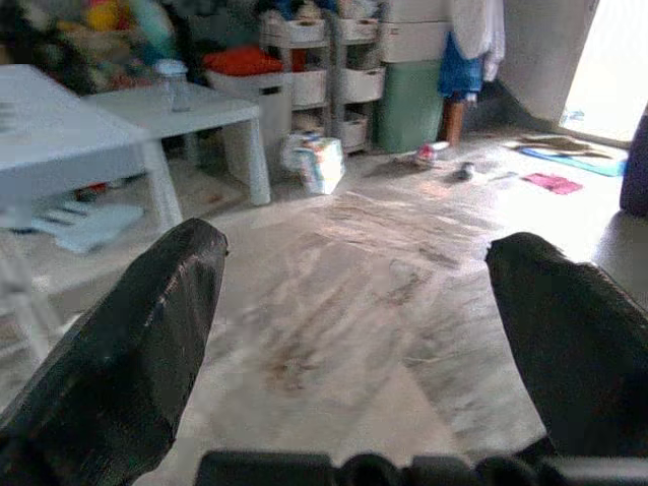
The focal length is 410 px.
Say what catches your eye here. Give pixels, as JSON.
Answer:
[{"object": "low white table", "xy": [192, 110]}]

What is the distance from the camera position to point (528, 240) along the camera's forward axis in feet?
0.309

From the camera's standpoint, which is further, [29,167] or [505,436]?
[505,436]

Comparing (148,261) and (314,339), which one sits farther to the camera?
(314,339)

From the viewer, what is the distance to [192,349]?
78 mm

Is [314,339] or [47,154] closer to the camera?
[47,154]

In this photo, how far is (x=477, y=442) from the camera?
0.906 metres

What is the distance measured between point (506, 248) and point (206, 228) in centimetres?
7.0

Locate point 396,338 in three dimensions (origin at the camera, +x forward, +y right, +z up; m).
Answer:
(1.165, 0.206, -0.267)

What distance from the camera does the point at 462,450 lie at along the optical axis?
890 millimetres

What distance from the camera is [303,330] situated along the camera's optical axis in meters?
1.190

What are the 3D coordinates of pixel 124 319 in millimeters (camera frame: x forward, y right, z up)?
(62, -30, -12)

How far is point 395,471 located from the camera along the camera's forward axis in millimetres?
55

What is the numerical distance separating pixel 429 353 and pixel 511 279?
3.583ft

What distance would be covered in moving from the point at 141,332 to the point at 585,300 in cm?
7.2

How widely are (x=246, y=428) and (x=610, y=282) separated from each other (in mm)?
981

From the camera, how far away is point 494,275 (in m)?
0.106

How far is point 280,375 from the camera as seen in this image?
1.058 metres
